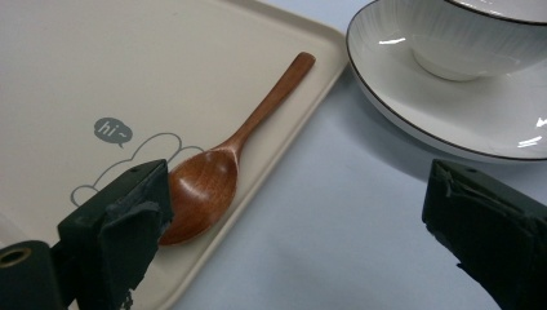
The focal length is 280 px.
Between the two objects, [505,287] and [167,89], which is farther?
[167,89]

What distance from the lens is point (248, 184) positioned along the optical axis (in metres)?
0.179

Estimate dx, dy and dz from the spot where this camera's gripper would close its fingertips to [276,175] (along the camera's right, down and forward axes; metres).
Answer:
(-0.006, 0.007, 0.073)

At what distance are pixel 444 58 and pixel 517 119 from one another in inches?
2.90

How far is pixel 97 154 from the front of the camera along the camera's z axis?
7.44 inches

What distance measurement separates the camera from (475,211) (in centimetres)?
7.2

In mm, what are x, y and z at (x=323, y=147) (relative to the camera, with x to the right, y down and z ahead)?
(35, -5, 197)

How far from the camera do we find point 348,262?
15.6 centimetres

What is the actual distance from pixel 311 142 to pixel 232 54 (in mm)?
111

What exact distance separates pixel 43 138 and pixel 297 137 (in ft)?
0.588

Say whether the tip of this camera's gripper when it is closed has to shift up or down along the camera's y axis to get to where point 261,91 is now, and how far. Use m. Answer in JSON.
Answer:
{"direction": "up", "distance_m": 0.057}

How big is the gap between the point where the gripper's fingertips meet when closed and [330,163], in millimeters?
84

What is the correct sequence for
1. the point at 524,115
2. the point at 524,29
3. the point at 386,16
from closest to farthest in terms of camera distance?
the point at 524,29, the point at 524,115, the point at 386,16

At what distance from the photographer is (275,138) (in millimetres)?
198

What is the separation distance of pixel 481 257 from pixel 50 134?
0.249 metres

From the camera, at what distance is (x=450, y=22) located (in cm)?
17.0

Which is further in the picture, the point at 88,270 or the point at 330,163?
the point at 330,163

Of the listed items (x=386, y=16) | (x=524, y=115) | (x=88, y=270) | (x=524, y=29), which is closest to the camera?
(x=88, y=270)

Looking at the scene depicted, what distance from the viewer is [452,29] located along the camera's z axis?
17.2 cm

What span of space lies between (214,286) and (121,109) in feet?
0.483

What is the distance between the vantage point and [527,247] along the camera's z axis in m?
0.060

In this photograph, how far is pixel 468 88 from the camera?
0.220 meters

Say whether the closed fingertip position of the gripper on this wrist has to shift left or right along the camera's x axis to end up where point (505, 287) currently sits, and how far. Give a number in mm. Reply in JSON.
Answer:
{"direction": "right", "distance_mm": 46}

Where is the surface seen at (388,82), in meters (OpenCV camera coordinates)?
(0.092, -0.058, 0.223)

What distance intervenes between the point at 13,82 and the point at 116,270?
0.253 metres

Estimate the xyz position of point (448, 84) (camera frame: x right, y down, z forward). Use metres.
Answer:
(0.140, -0.056, 0.222)

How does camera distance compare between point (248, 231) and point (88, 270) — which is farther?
point (248, 231)
